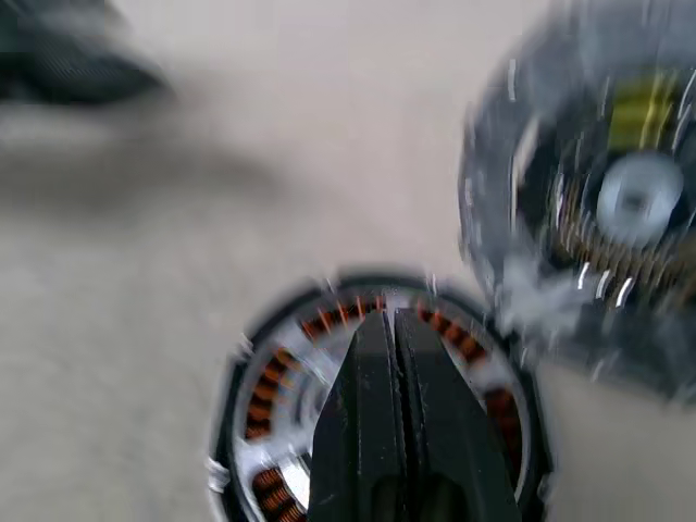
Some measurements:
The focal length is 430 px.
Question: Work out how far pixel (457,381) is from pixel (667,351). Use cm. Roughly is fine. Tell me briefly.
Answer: Around 6 centimetres.

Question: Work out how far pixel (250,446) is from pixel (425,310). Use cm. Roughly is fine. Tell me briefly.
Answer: Around 6 centimetres.

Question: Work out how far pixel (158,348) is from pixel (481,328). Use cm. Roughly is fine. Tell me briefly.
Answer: Around 11 centimetres.

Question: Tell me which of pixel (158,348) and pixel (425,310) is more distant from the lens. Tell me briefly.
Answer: Pixel (158,348), by depth.

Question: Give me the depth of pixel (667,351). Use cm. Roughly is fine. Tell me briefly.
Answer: 9 centimetres, roughly.

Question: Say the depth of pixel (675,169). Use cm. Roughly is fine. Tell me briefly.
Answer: Close to 9 centimetres.

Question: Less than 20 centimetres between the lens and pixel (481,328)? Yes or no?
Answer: yes

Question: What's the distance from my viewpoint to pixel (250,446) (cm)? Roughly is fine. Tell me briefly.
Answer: Close to 12 centimetres.

